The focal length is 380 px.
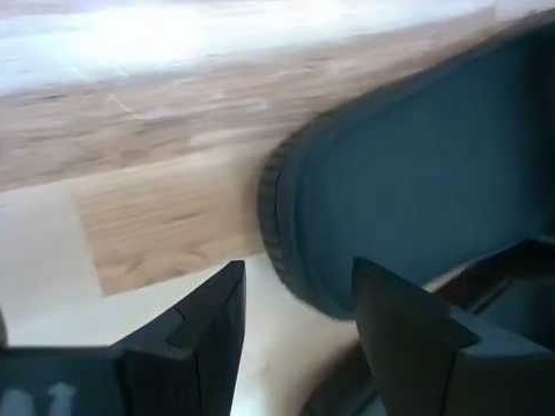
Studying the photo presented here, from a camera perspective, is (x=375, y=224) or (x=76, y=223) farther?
(x=375, y=224)

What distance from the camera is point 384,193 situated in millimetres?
155

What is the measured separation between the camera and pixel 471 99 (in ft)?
0.534

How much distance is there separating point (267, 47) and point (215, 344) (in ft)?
0.378

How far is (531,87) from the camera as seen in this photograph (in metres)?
0.169

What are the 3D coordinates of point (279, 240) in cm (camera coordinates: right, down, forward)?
(0.1, 1.2, 14.1)

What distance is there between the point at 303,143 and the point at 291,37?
0.043 m

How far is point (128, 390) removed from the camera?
0.034 metres

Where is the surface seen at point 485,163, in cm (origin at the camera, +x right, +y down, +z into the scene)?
(9.4, -2.0, 17.2)

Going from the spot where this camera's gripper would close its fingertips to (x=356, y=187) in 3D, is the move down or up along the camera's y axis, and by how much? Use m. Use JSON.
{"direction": "up", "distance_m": 0.028}

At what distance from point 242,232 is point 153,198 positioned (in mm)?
38

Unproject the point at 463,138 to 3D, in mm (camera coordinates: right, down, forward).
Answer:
(81, -31, 165)

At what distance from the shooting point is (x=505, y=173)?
176 millimetres

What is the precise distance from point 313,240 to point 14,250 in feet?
0.341

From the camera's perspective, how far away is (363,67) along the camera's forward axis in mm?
160

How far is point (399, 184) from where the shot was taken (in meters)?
0.157

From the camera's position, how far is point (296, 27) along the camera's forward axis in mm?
146

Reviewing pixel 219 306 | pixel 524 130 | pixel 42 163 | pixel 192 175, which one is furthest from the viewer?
pixel 524 130

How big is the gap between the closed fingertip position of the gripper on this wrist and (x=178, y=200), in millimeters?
59

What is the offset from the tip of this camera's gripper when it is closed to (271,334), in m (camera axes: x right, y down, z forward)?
(-0.010, 0.037, 0.058)

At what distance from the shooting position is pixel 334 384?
6.33 inches

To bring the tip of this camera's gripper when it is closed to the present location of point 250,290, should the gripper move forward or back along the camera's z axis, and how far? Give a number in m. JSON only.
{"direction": "forward", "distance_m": 0.050}

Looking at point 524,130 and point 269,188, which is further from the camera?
point 524,130

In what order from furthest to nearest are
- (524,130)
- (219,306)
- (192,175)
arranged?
(524,130), (192,175), (219,306)

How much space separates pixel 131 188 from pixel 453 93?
0.136 metres

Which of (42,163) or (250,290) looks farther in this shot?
(250,290)

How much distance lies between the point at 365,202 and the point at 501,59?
0.087 metres
